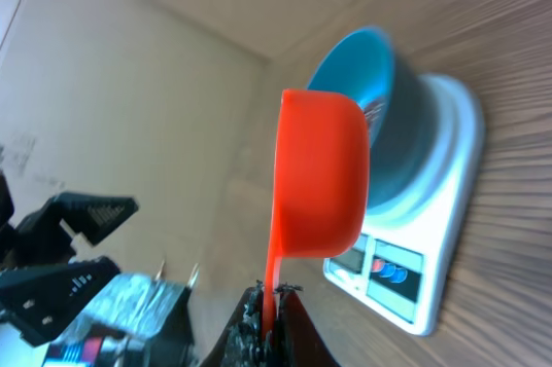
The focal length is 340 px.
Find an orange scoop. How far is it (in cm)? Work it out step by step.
Position in the image: (321, 147)
Opposite edges: (273, 213), (361, 220)
Span in the image = √((361 − 273)² + (220 − 213)²) = 88 px
Physical span ≈ 2.7 cm
Depth = focal length × physical span ÷ span in the image = 340 × 2.7 ÷ 88 = 10.4 cm
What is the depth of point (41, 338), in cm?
26.2
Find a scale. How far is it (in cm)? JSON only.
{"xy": [390, 270], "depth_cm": 28.8}
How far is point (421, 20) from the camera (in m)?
0.395
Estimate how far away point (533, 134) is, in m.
0.232
